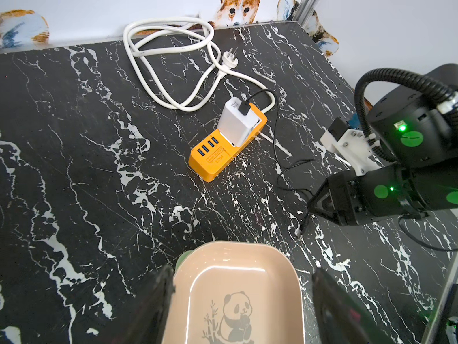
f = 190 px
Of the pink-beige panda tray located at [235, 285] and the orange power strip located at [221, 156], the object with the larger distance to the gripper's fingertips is the orange power strip.
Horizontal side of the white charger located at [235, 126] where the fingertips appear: right
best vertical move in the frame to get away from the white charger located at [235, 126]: down
